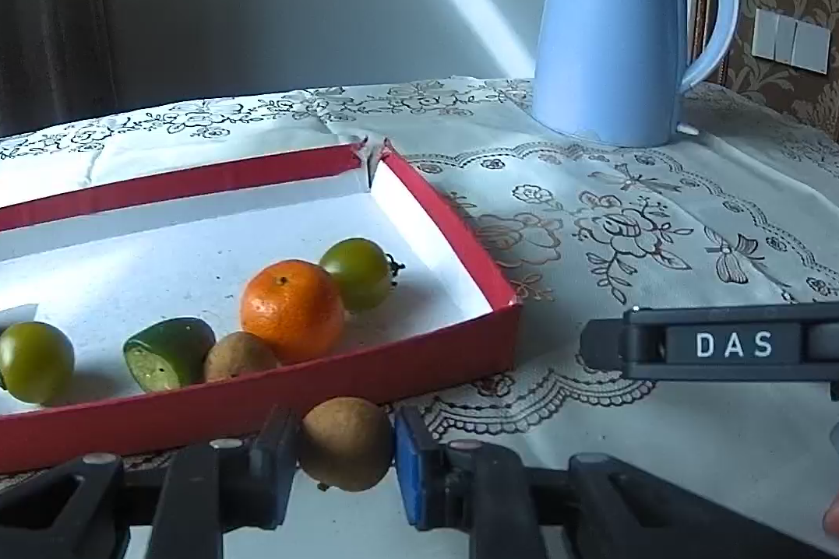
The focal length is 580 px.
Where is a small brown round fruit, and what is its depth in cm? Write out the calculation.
Position in the image: (347, 442)
Endpoints: (346, 397), (346, 491)
Size in the image = 491 - 397 = 94 px
Real size ~ 2.2 cm
Distance from the camera = focal length * real size / size in the image = 580 * 2.2 / 94 = 13.6 cm
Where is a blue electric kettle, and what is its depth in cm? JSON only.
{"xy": [622, 26], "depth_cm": 44.3}
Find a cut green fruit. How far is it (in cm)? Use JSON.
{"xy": [165, 351], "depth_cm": 21.1}
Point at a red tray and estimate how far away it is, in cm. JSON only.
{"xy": [177, 411], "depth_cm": 18.7}
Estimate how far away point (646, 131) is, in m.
0.480
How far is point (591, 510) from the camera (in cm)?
7.7
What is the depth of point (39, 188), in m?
0.420
